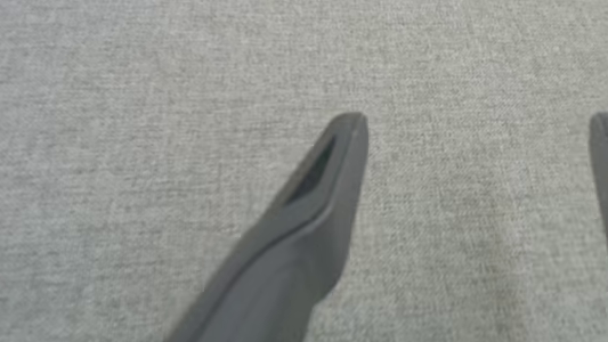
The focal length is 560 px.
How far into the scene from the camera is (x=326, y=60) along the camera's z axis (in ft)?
0.542

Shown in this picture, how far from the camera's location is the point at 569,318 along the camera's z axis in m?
0.122

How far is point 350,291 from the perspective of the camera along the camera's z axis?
0.128 metres

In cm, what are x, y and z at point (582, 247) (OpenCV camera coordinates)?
(6.8, 2.0, 13.1)

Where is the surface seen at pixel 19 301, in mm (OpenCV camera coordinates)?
(-53, 25, 128)

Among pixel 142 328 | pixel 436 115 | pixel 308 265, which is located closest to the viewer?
pixel 308 265

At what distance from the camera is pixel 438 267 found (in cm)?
13.0

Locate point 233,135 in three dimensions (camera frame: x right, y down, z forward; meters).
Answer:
(-0.017, -0.009, 0.150)

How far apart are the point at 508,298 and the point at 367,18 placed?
9.7 cm

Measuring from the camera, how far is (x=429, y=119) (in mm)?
153

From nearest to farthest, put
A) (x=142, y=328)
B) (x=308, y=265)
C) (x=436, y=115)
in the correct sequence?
(x=308, y=265), (x=142, y=328), (x=436, y=115)

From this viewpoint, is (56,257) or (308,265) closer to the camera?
(308,265)

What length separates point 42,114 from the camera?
154 mm

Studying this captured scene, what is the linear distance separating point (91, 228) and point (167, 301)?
2.4 centimetres

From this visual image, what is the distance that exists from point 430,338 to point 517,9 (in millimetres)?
119

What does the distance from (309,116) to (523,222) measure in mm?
62

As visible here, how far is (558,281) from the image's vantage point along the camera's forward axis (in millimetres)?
127

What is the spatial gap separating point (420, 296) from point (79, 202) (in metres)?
0.078

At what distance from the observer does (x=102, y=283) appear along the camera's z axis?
0.130 meters

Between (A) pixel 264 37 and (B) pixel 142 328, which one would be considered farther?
(A) pixel 264 37

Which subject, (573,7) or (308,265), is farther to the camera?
(573,7)

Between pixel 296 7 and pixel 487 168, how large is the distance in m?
0.080

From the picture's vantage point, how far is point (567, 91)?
0.523ft
